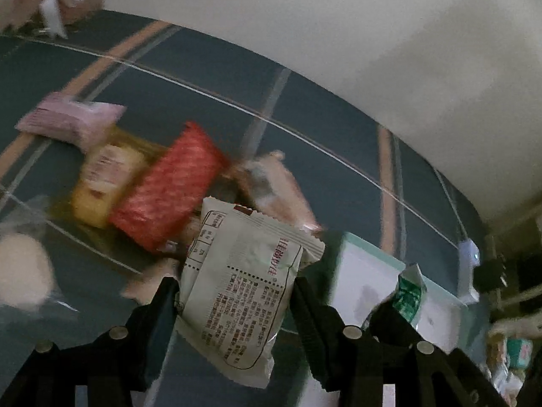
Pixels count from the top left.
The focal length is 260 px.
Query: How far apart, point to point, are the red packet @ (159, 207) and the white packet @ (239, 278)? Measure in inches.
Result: 4.7 inches.
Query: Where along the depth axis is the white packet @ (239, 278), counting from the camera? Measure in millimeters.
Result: 111 millimeters.
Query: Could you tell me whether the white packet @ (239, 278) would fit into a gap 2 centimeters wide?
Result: No.
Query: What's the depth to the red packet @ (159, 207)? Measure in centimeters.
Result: 20.5 centimeters.
